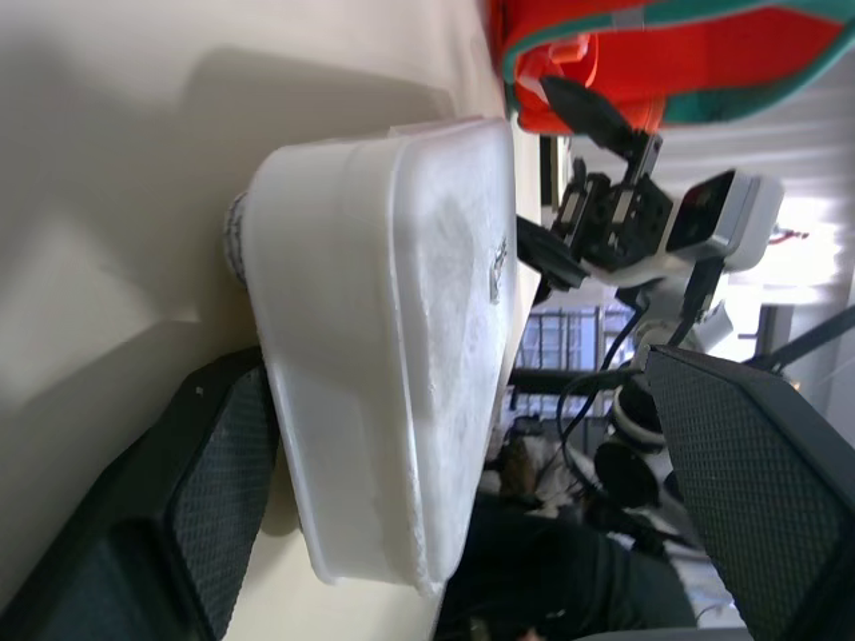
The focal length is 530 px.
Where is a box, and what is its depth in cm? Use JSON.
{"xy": [388, 334], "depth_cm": 6.9}
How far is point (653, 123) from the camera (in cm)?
41.8
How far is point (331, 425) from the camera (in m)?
0.075
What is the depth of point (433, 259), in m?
0.074
